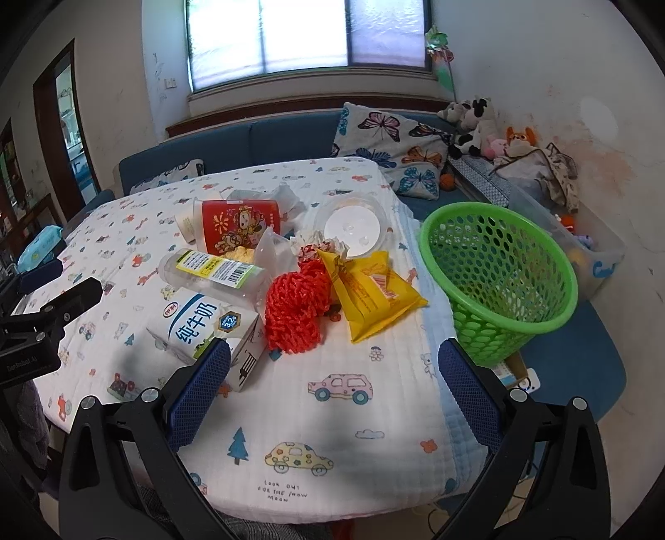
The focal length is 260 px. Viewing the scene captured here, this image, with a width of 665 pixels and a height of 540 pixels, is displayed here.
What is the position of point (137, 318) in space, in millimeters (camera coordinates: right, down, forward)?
(-257, 66, 256)

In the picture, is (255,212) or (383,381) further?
(255,212)

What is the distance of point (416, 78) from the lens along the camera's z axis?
1.564 meters

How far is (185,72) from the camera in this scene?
55.00 inches

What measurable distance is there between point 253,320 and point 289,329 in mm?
35

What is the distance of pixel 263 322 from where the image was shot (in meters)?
0.230

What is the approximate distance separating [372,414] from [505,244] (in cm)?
41.4

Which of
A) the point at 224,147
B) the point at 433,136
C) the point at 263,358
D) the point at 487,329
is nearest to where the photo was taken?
the point at 263,358

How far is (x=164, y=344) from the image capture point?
199 millimetres

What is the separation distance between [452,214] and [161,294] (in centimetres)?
47.0

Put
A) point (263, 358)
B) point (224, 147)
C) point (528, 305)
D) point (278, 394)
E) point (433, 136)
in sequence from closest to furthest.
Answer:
1. point (278, 394)
2. point (263, 358)
3. point (528, 305)
4. point (433, 136)
5. point (224, 147)

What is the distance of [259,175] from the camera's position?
0.582 meters

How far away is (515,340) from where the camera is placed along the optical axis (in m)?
0.266

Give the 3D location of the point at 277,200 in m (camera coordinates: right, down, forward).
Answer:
(-0.089, -0.106, 0.381)

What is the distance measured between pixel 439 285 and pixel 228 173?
1.961ft

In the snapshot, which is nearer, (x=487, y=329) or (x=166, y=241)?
(x=487, y=329)

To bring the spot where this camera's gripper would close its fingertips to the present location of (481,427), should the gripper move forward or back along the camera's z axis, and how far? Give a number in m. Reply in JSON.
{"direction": "back", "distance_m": 0.066}

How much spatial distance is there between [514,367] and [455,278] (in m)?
0.234

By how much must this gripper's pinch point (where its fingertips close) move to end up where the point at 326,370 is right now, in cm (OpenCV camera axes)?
(-0.8, 5.3, 8.2)

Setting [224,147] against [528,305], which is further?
[224,147]

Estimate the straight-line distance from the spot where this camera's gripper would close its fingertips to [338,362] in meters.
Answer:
0.100

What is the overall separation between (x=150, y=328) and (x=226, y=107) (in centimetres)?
211.8

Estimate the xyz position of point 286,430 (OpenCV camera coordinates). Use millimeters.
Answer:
(-38, 128, 170)

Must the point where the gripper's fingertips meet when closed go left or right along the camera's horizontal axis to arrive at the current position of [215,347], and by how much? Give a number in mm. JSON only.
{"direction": "left", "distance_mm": 49}

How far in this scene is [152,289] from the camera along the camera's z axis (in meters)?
0.296

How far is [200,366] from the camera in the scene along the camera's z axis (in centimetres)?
7.9

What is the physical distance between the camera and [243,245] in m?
0.327
